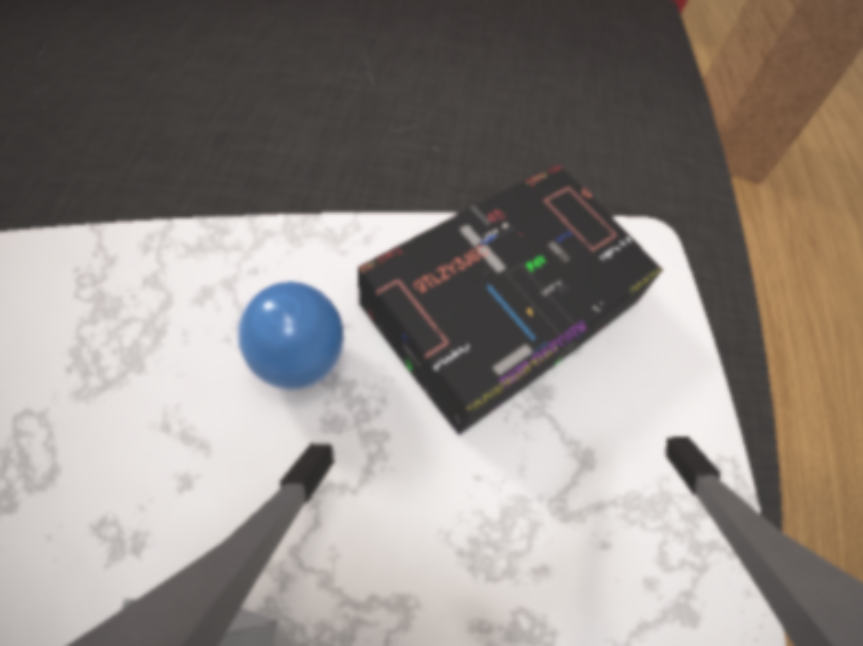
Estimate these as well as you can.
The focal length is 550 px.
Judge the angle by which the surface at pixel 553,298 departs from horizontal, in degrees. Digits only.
0

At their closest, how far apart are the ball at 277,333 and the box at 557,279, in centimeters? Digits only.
1.4

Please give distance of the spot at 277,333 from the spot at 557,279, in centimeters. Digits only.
11.4

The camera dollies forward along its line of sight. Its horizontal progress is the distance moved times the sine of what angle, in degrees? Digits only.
28

